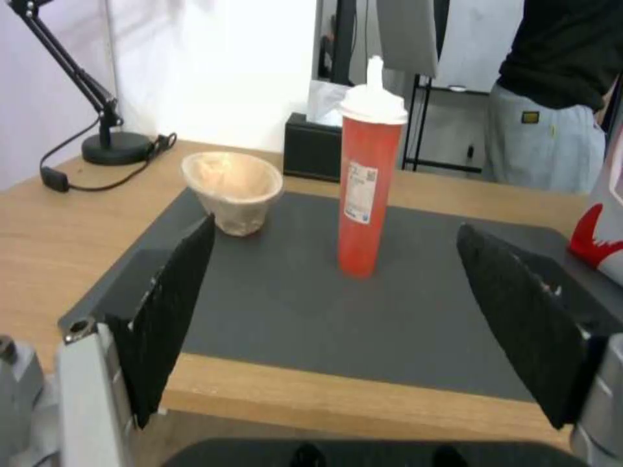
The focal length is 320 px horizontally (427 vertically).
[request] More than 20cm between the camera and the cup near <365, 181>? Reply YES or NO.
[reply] YES.
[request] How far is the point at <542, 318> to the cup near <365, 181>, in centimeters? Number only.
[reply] 31.2
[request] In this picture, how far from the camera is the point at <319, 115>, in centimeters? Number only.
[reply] 74.7
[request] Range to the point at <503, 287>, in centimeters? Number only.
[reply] 10.3
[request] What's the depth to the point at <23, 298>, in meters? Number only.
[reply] 0.351
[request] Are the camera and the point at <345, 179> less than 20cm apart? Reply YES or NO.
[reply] NO.
